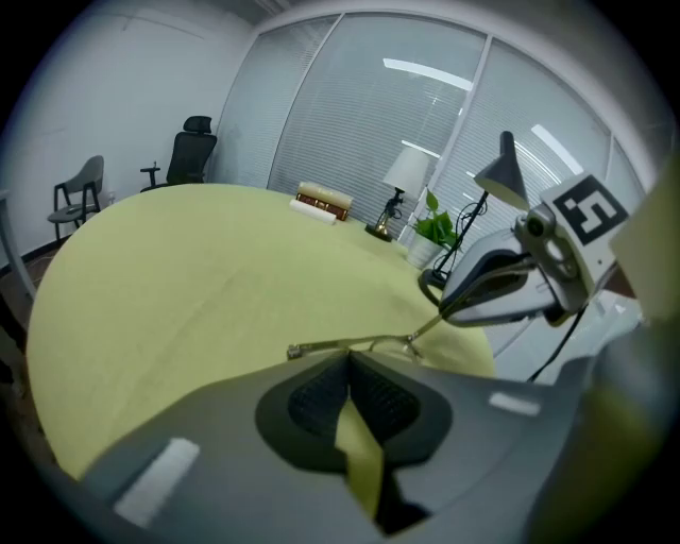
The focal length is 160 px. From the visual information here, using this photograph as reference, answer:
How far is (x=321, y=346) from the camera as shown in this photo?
5.27 inches

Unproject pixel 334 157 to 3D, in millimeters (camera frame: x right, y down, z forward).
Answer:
(-56, -707, 874)

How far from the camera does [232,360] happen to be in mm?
98

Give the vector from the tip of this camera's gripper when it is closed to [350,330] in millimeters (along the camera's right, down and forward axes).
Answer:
(0, 13, 61)

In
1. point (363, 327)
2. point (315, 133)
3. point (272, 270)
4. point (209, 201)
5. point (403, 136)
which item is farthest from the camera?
point (315, 133)

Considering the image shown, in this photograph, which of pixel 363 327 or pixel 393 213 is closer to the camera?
pixel 363 327

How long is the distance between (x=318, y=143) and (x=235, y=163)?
3.101ft

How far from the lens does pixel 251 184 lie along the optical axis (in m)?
1.178

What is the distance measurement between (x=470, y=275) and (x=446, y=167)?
0.884m

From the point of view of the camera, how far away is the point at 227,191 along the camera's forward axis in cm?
45.7

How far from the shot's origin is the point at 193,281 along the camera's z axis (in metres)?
0.138

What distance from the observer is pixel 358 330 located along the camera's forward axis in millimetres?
175

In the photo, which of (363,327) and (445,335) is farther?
(445,335)

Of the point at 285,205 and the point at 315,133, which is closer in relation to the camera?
the point at 285,205

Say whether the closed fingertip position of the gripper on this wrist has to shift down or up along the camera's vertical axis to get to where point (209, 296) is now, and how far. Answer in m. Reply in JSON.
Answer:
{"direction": "up", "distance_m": 0.027}

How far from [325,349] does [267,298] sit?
0.085m

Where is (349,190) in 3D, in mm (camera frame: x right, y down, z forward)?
(35, -489, 911)

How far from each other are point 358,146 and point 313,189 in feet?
1.661

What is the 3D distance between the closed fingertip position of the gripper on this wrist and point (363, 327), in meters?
0.076

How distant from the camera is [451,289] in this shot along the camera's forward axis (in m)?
0.140

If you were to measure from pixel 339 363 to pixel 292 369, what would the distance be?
3.3cm

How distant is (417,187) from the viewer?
0.541 m

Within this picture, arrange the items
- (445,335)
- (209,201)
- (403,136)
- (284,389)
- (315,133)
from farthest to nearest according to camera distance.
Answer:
(315,133)
(403,136)
(209,201)
(445,335)
(284,389)

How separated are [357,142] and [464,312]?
3.420 ft

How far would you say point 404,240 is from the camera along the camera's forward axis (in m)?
0.872

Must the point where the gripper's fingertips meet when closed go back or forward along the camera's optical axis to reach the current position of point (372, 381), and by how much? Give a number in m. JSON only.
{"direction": "back", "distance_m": 0.034}

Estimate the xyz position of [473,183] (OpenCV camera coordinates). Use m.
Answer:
(0.688, -0.465, 0.644)
